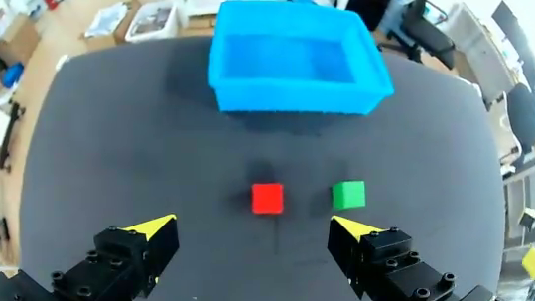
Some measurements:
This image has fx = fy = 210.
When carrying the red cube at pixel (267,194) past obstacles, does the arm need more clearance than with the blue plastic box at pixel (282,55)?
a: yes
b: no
b
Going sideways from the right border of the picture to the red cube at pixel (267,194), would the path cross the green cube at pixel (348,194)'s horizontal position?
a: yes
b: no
a
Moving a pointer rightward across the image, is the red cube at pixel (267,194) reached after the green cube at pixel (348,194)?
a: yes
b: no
b
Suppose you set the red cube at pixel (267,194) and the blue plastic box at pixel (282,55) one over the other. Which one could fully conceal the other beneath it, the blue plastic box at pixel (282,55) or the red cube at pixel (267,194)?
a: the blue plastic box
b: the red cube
a
